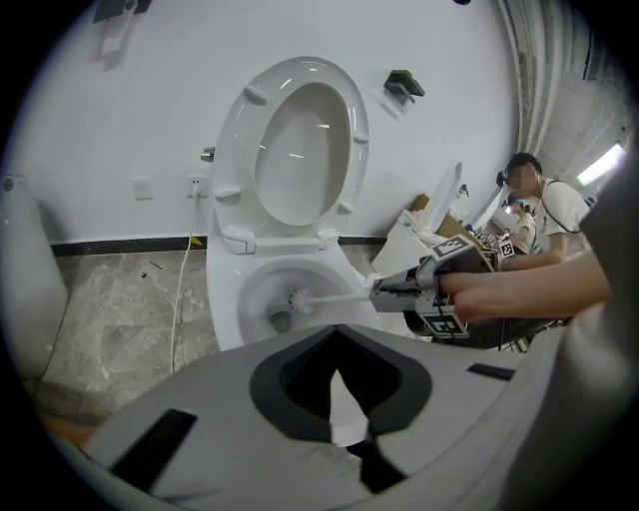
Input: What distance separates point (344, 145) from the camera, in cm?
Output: 31 cm.
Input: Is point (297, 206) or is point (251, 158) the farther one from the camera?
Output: Point (297, 206).
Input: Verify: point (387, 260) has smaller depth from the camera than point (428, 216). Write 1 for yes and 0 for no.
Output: 0
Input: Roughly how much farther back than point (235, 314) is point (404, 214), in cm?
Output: 67 cm.
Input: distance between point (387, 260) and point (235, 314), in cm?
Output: 101 cm.
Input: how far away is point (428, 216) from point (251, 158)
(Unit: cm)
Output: 91 cm.
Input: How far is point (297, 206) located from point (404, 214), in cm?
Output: 79 cm.
